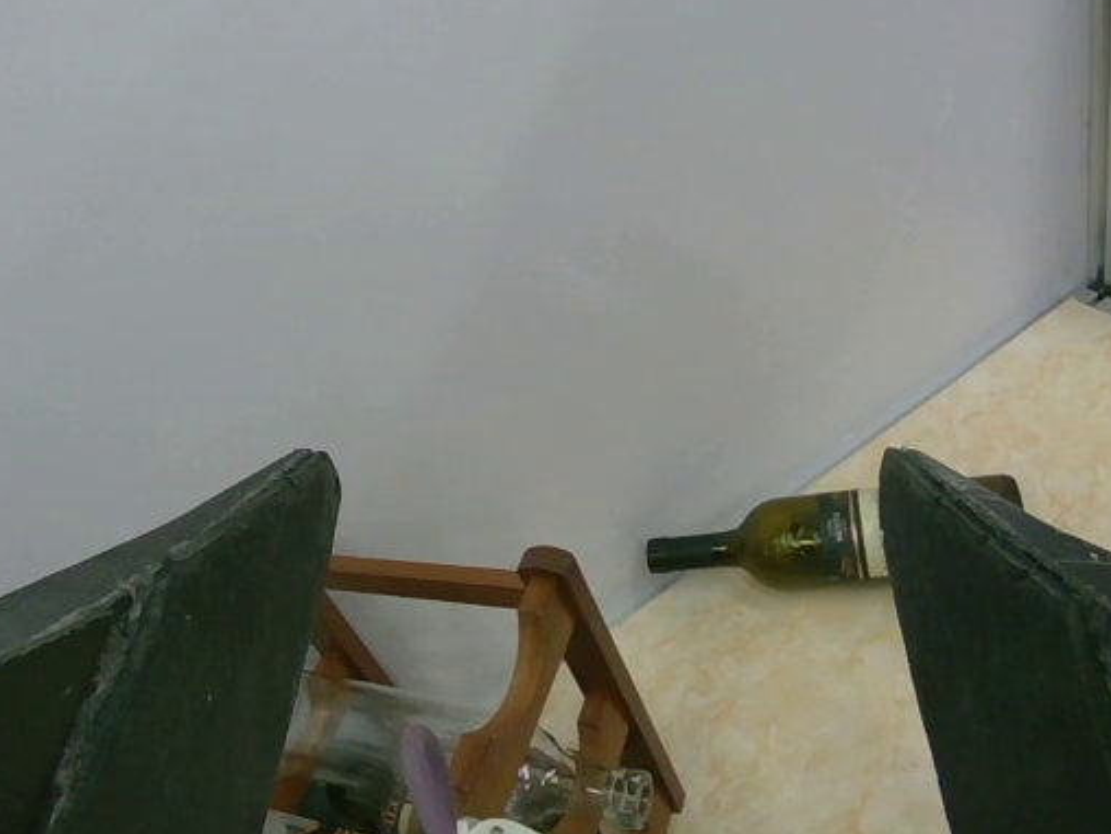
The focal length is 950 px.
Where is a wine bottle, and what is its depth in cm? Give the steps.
Location: (810, 537)
Edge pixels: (760, 504), (769, 582)
Size in the image = sqrt((769 - 760)**2 + (582 - 504)**2) = 79 px
Actual size ~ 6.2 cm
Distance = focal length * actual size / size in the image = 950 * 6.2 / 79 = 74.6 cm
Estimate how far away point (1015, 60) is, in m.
0.799
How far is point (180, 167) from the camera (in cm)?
50.9
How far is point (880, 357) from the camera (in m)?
0.862
